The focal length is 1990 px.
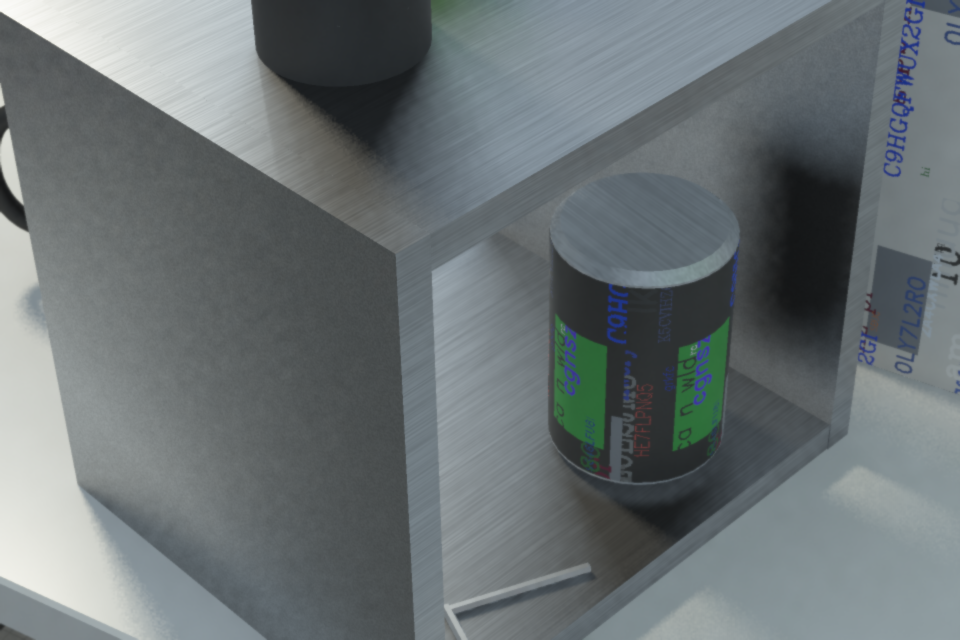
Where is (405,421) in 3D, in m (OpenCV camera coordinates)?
(-0.023, 0.032, 0.619)

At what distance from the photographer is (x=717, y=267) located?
0.755m

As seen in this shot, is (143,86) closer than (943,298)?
Yes

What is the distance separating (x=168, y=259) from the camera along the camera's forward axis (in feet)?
2.247

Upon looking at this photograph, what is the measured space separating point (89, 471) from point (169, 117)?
23.5 centimetres

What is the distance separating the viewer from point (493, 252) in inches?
37.13

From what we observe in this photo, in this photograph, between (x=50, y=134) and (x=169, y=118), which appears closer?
(x=169, y=118)

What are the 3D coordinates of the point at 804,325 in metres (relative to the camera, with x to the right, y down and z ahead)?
(0.135, 0.002, 0.827)

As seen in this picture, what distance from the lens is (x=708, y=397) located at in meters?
0.796

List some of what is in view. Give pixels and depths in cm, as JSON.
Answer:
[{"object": "hex key", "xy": [507, 594], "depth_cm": 76.5}]

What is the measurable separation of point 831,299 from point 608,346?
10.3cm

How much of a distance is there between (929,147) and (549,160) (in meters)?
0.258

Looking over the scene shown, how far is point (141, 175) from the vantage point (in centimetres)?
67.1

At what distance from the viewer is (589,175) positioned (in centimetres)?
63.2

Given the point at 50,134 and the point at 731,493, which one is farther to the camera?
the point at 731,493

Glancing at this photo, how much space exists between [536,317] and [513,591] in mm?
174

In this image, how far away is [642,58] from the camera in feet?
2.172

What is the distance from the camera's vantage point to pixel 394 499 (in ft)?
2.117
